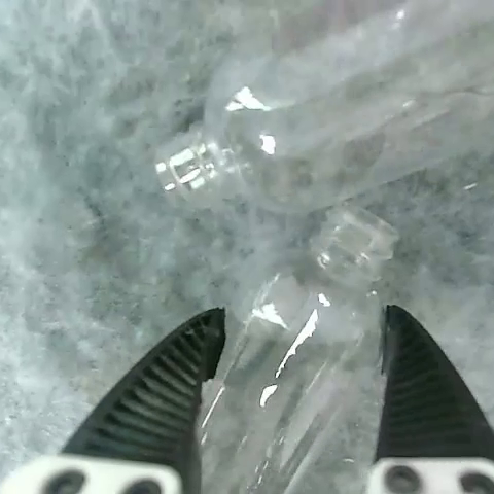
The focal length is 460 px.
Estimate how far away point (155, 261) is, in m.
0.160
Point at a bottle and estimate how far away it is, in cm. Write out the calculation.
Location: (309, 340)
Edge pixels: (241, 332), (356, 382)
Span in the image = sqrt((356 - 241)^2 + (382 - 332)^2) = 125 px
Actual span ≈ 4.2 cm
Distance = focal length * actual span / span in the image = 460 * 4.2 / 125 = 15.5 cm
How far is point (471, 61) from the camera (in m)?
0.119
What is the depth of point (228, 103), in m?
0.142
